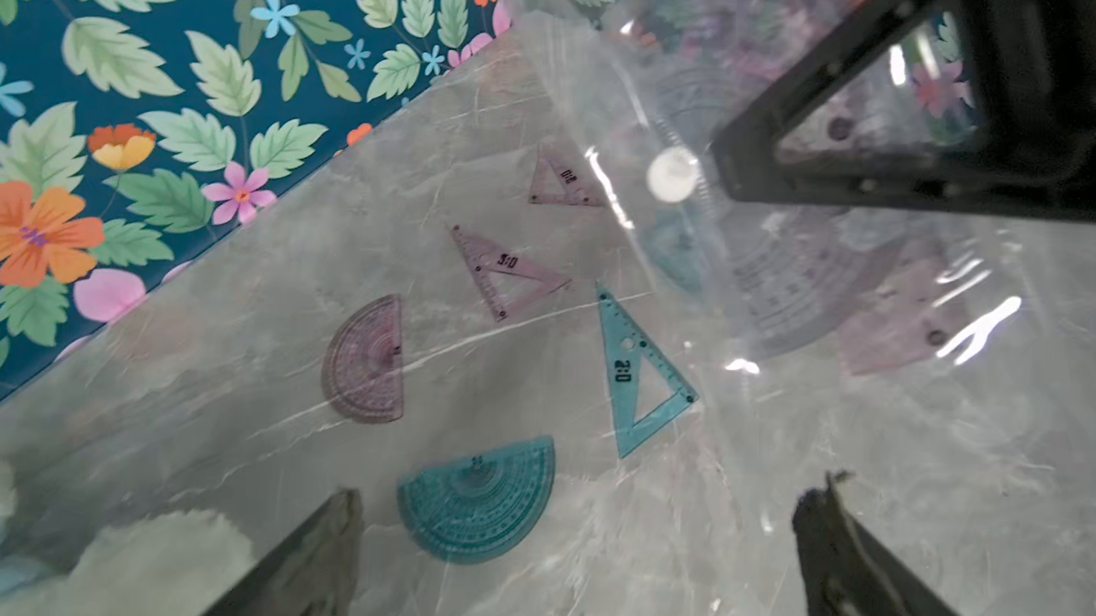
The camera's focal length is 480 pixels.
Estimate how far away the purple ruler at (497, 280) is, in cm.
39.6
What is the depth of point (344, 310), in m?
0.387
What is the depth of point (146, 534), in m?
0.189
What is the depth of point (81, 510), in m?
0.302
